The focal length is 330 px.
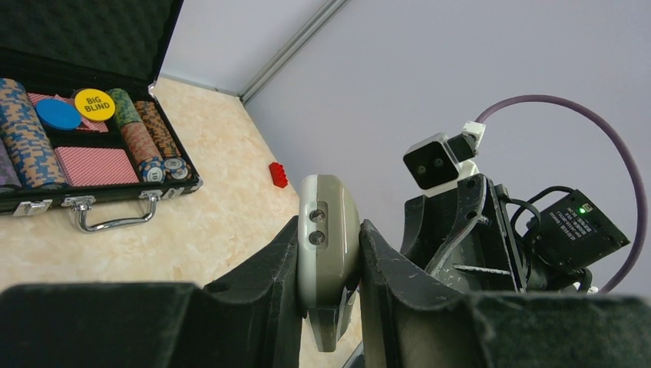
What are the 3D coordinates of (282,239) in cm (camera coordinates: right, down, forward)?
(-1.7, 1.9, 11.4)

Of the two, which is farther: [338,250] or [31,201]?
[31,201]

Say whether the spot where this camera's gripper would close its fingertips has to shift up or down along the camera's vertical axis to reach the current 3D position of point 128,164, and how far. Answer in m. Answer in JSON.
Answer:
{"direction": "up", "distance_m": 0.049}

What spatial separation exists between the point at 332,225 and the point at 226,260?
1.612ft

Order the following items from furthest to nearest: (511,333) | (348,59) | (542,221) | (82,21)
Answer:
1. (348,59)
2. (82,21)
3. (542,221)
4. (511,333)

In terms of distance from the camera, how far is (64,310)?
0.03 m

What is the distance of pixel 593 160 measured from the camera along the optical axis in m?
0.65

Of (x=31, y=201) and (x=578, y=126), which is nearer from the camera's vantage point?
(x=31, y=201)

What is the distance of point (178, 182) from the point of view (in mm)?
525

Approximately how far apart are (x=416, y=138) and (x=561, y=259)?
55.7 centimetres

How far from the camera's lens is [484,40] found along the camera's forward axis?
724mm

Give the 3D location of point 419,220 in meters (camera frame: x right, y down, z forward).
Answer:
(0.073, 0.030, 0.275)

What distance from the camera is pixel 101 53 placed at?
518 mm

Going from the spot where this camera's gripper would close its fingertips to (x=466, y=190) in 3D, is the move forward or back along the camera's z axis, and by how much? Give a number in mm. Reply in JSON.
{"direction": "forward", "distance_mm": 105}

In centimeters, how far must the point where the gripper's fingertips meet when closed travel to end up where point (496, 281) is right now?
14.1

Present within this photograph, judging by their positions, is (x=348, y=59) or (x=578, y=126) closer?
(x=578, y=126)

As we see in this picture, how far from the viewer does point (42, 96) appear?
45.3cm

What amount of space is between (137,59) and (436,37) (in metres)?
0.63

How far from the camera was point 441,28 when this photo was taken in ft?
2.50

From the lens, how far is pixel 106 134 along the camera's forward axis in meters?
0.49

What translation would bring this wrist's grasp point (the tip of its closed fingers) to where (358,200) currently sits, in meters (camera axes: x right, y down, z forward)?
(0.073, 0.024, 0.727)

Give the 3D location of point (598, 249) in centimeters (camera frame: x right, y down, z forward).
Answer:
(21.1, 5.2, 25.8)

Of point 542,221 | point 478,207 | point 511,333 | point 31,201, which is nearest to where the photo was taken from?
point 511,333

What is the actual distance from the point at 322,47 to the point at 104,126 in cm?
58.2

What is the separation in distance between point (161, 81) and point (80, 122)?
0.886 ft

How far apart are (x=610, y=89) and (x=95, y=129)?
90.4cm

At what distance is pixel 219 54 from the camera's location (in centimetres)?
81.3
